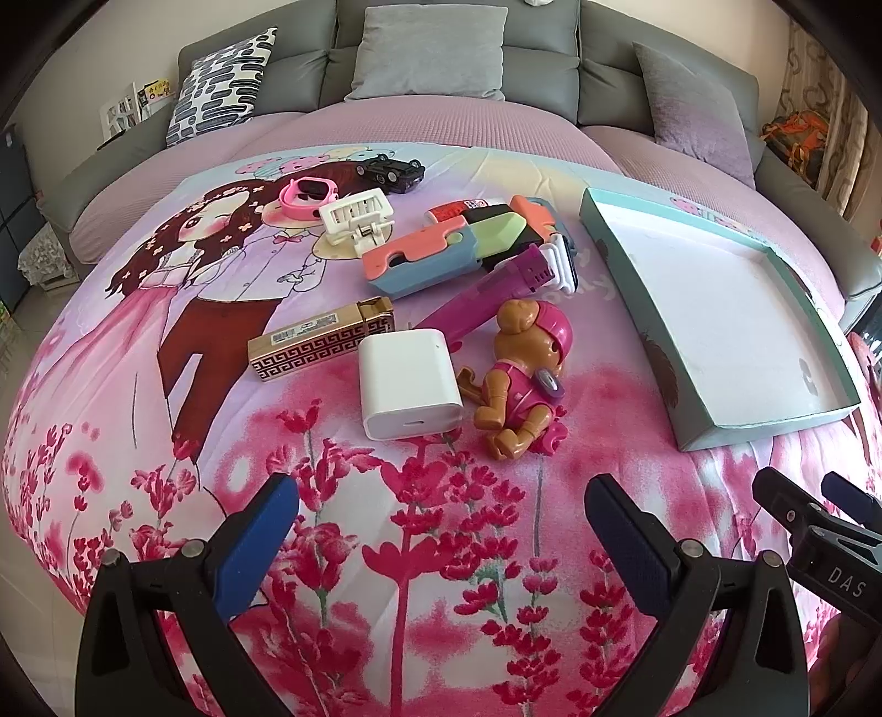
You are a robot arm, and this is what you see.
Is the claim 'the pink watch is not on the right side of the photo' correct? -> yes
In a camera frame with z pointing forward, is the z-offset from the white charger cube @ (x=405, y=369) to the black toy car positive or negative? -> positive
